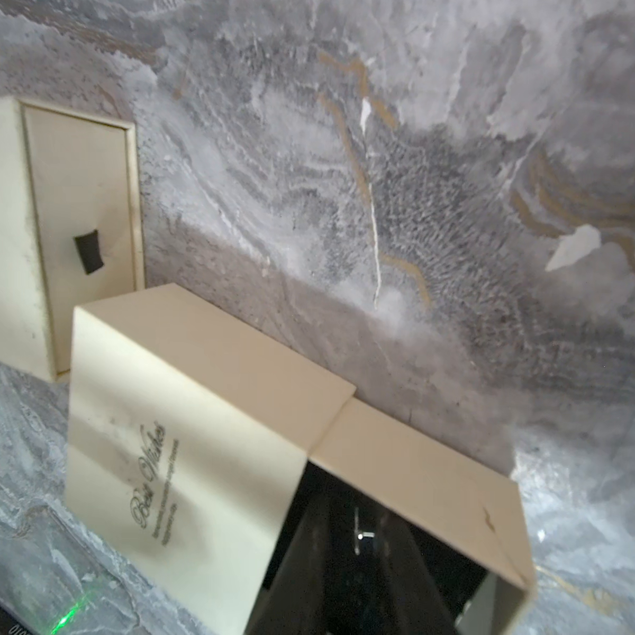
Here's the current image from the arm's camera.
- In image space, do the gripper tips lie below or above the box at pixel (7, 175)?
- below
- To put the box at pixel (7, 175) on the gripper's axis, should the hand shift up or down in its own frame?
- up
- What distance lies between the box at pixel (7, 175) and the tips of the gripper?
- 132 mm
